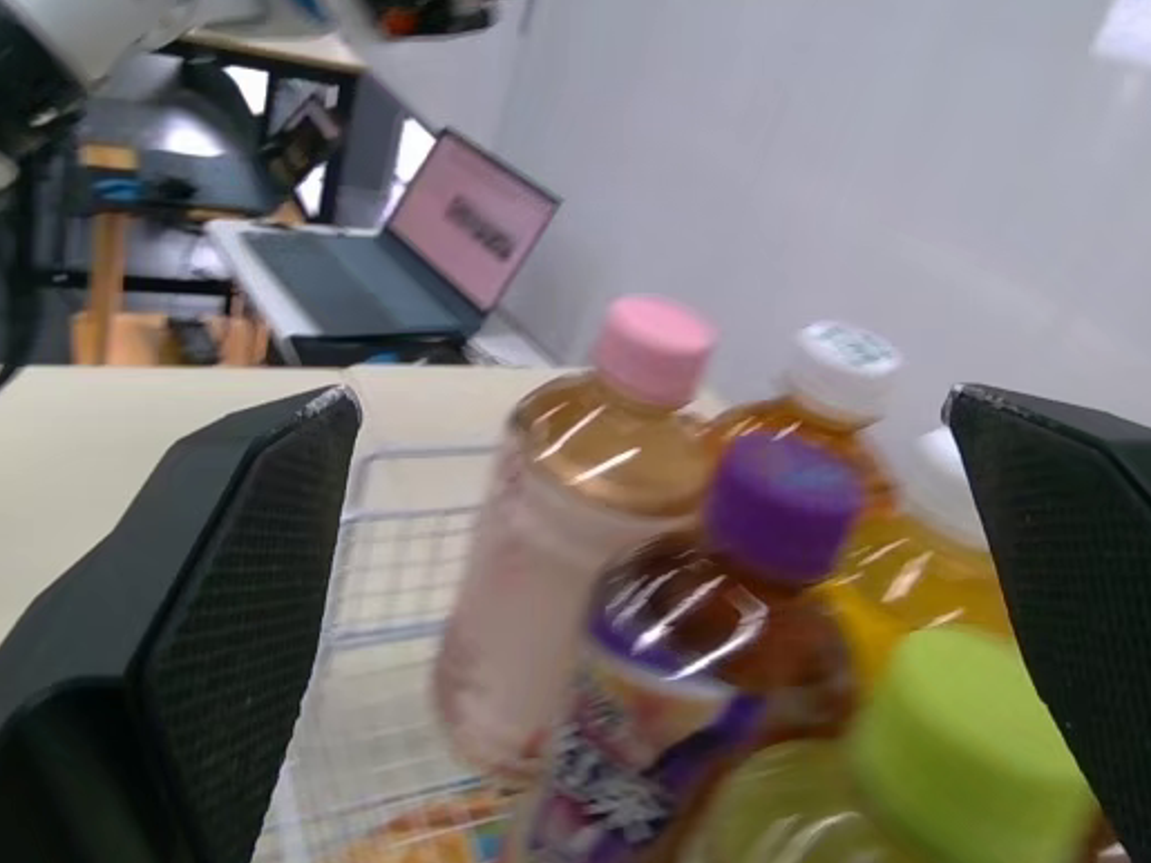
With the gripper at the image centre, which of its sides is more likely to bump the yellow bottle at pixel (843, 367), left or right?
right
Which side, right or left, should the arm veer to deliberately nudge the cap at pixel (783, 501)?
right
